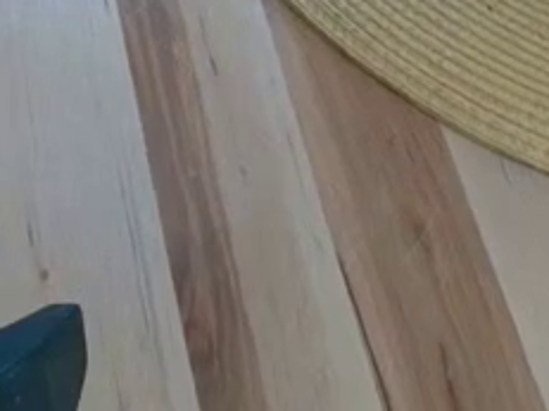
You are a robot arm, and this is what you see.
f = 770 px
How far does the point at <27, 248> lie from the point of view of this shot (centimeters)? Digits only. 19.1
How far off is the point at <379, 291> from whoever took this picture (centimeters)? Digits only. 20.3
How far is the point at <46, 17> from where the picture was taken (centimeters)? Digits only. 22.2
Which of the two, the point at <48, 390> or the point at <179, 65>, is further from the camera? point at <179, 65>
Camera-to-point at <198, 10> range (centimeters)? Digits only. 23.3
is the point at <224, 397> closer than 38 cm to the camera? Yes
